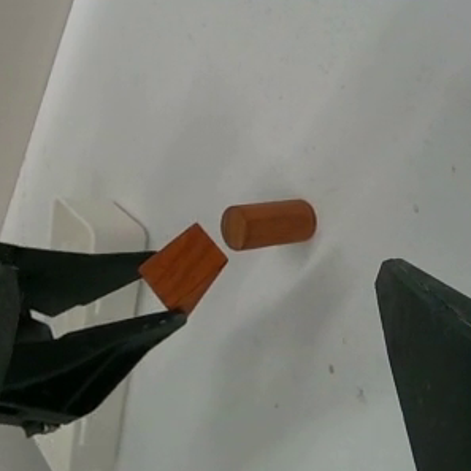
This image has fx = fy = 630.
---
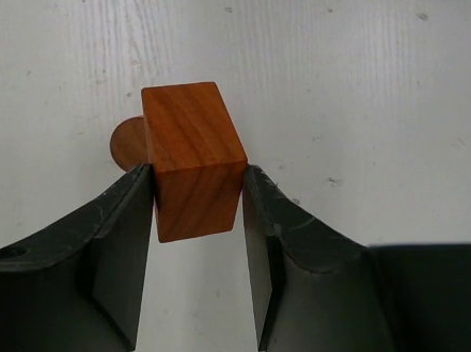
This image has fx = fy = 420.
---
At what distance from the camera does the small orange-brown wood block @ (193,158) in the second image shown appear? Roughly 0.132 meters.
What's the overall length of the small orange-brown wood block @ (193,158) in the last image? Roughly 0.056 meters.
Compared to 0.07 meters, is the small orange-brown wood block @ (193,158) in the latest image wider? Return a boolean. False
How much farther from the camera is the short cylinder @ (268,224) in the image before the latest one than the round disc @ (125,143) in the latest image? 0.189 meters.
